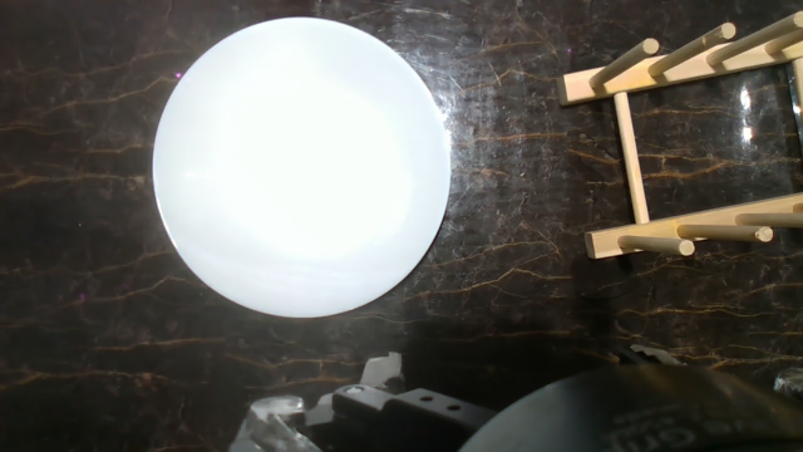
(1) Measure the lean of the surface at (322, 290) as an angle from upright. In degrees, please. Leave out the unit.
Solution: 60
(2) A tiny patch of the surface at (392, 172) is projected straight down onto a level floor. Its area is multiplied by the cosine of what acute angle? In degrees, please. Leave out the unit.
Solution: 13
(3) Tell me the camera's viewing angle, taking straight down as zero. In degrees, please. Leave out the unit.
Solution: 2
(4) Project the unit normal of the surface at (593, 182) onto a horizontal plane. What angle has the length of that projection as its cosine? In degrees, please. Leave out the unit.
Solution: 90
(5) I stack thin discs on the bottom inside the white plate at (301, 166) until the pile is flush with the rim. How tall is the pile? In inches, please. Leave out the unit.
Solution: 1.0
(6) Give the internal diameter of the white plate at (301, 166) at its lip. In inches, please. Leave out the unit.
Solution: 7.6
